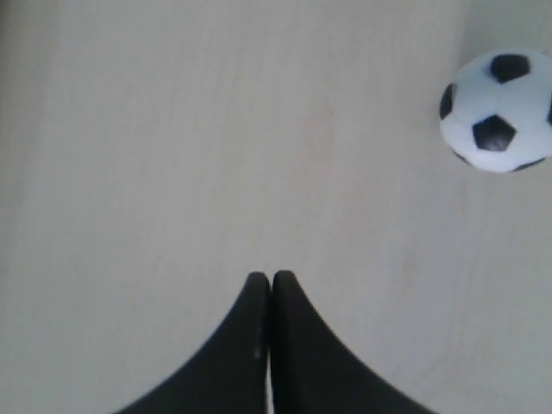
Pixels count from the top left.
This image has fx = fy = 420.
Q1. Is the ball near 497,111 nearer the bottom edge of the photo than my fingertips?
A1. No.

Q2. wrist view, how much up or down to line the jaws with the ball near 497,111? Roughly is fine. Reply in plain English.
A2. The gripper-frame vertical offset from the gripper line to the ball near 497,111 comes out to 52 millimeters up.

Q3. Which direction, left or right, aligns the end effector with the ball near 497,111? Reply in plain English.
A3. The ball near 497,111 is positioned to the gripper's right.

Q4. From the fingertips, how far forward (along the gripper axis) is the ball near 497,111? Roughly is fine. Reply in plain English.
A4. In the gripper's forward direction, the gap from the tips to the ball near 497,111 measures 10 millimeters.

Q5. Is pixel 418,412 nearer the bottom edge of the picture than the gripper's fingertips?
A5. Yes.

